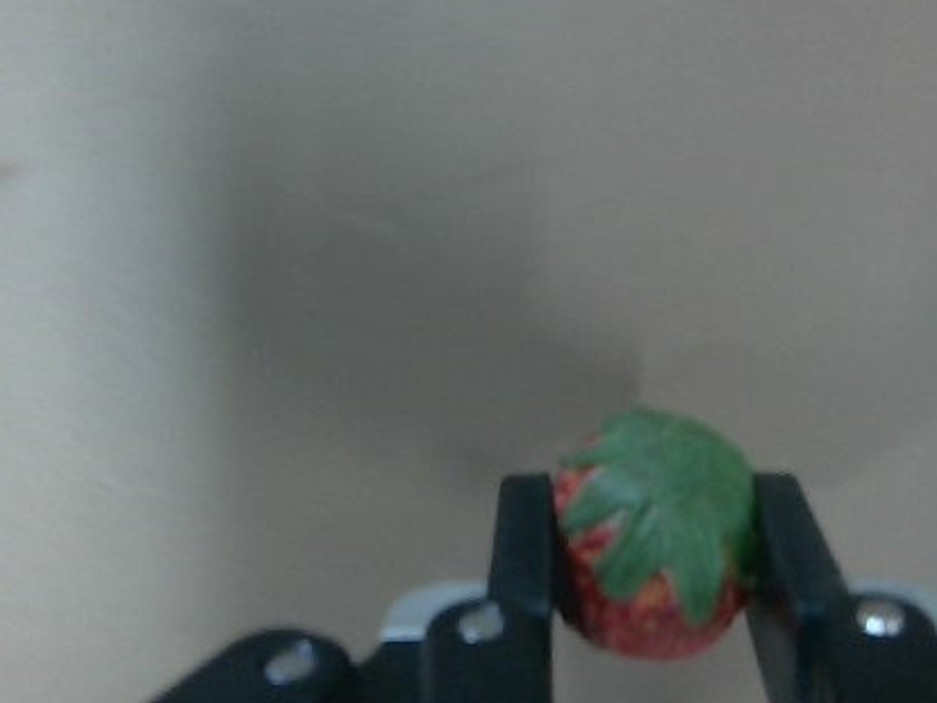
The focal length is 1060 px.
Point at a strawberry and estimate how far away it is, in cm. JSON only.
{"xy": [656, 494], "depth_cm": 14.0}
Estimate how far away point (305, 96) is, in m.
0.150
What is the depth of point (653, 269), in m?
0.154
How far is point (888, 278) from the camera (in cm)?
15.3
